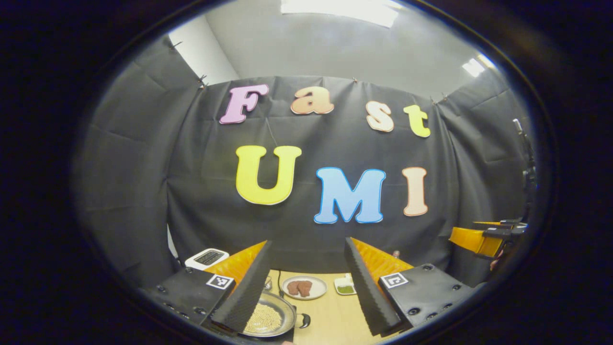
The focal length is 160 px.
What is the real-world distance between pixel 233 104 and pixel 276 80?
13.17 inches

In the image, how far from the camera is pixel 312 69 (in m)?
2.029

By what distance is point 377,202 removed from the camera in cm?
72.0

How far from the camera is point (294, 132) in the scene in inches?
30.02

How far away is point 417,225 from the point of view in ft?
2.235

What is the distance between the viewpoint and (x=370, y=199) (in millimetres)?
722

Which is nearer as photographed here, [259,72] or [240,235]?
[240,235]

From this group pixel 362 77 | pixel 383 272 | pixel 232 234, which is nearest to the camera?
pixel 383 272

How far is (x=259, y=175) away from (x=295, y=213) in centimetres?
27.5

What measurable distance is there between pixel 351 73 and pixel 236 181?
8.224 ft

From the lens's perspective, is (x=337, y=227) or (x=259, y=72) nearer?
(x=337, y=227)

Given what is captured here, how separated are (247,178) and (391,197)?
75.2 centimetres

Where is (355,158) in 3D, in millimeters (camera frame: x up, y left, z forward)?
(90, -242, 740)

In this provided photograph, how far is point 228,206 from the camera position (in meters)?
0.699

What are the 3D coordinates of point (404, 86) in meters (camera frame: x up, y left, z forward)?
(1.684, -1.660, 1.805)

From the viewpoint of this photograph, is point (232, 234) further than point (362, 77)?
No

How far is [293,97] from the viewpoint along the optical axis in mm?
797

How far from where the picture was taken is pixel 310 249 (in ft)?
2.315

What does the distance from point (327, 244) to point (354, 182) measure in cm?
38.2

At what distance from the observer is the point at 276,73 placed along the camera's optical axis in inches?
86.61

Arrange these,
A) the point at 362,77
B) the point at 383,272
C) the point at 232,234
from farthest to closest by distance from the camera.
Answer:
the point at 362,77 → the point at 232,234 → the point at 383,272

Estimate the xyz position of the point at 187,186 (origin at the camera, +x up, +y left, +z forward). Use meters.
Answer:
(-0.083, 0.697, 0.694)

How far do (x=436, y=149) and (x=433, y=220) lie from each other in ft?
1.704
